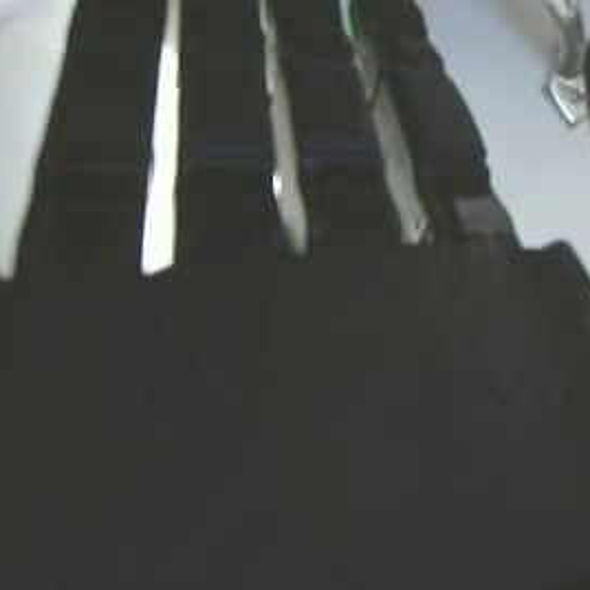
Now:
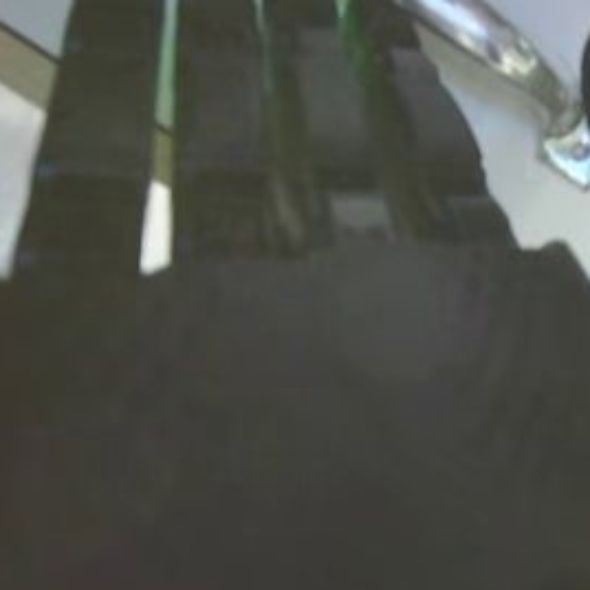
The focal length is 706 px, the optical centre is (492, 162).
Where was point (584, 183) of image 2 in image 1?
[572, 121]
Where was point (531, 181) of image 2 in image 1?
[532, 104]
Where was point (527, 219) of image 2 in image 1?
[520, 133]
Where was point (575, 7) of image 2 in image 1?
out of view
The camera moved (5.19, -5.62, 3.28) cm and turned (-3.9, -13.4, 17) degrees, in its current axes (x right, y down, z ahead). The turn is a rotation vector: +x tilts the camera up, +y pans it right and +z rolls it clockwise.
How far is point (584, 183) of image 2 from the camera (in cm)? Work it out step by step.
Match in image 1: (572, 121)
Lens distortion: small
Without the rotation = (572, 121) rotated by (3.9, 13.4, -17) degrees = (722, 21)
Disparity in y = 21 − 183 = -162 px
Pixels from centre = 21 − 162 = -141 px
Depth = (focal length × move down − pixels from centre × move ahead) ÷ disparity = (706 × (-5.62) − (-141) × 3.28) ÷ (-162) = (-3967.72 − (-462.48)) ÷ (-162) = -3505.24 ÷ (-162) = 21.6 cm
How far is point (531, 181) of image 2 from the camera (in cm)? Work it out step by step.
Match in image 1: (532, 104)
Lens distortion: small
Without the rotation = (532, 104) rotated by (3.9, 13.4, -17) degrees = (674, 18)
Disparity in y = 18 − 181 = -163 px
Pixels from centre = 18 − 162 = -144 px
Depth = (focal length × move down − pixels from centre × move ahead) ÷ disparity = (706 × (-5.62) − (-144) × 3.28) ÷ (-163) = (-3967.72 − (-472.32)) ÷ (-163) = -3495.4 ÷ (-163) = 21.4 cm
